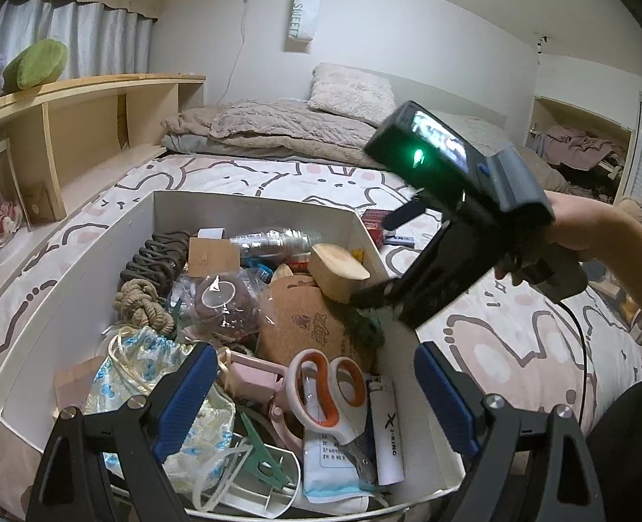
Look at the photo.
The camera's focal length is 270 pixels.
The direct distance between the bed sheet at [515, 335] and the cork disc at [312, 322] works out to 32.6 cm.
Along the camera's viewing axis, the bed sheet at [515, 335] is 32.4 cm out.
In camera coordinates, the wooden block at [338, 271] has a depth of 23.9 cm.
